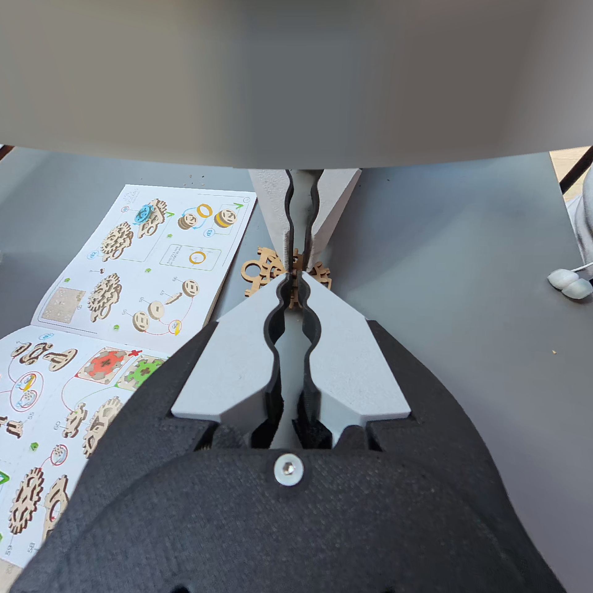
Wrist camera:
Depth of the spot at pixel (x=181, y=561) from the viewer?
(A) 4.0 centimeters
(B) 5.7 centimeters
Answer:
(A)
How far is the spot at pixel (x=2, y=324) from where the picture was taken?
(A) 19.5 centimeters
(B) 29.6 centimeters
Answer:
(A)
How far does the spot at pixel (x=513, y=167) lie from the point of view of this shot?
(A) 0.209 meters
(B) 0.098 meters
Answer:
(A)
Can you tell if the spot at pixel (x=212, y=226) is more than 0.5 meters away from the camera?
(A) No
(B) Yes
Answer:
(A)
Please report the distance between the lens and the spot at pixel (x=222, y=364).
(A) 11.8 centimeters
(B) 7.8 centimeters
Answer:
(B)
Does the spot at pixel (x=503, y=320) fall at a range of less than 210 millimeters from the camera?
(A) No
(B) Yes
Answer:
(B)
